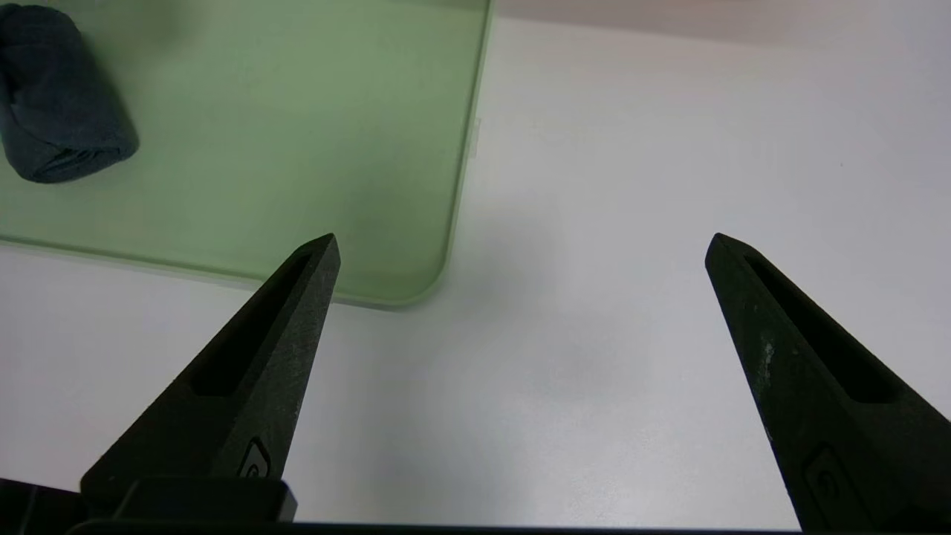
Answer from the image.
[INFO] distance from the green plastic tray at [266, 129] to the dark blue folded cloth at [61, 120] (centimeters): 11
